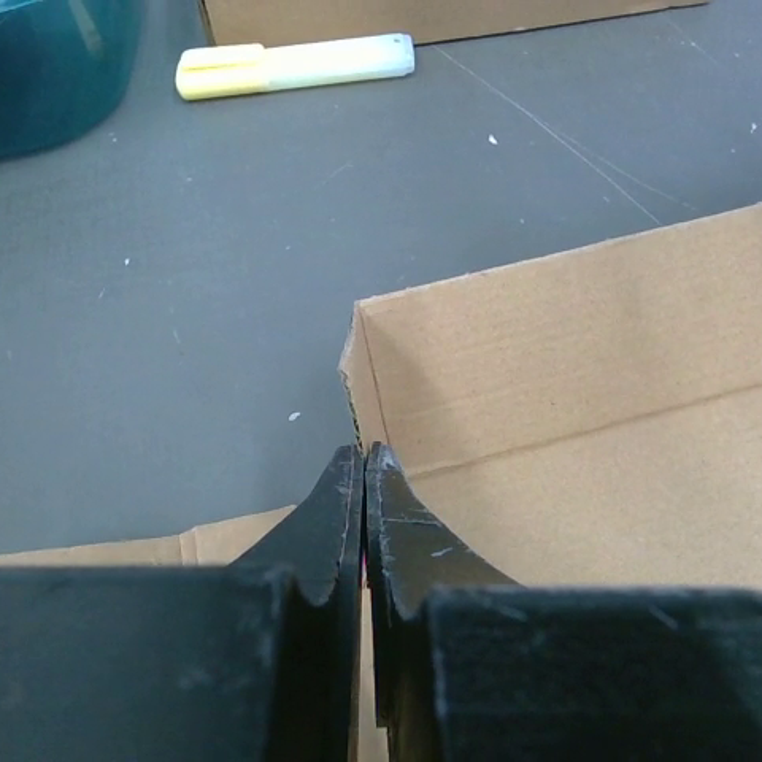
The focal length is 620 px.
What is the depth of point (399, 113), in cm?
29.3
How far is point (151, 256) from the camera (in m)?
0.258
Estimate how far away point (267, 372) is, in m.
0.223
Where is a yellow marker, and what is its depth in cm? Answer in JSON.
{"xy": [232, 70], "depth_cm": 30.0}
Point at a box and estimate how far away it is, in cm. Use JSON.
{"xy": [284, 23], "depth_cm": 30.5}
